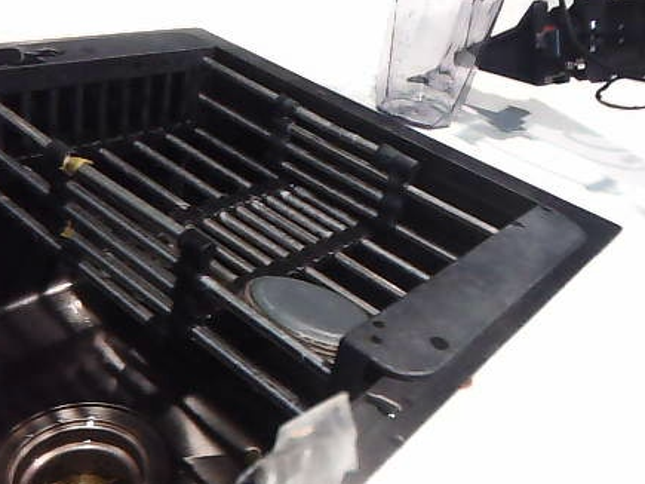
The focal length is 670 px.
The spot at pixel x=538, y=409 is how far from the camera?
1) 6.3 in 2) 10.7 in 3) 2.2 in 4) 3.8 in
2) 10.7 in
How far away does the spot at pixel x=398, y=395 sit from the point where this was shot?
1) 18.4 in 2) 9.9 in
2) 9.9 in
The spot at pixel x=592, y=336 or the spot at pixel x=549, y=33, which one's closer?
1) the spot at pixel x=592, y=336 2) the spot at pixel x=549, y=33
1) the spot at pixel x=592, y=336
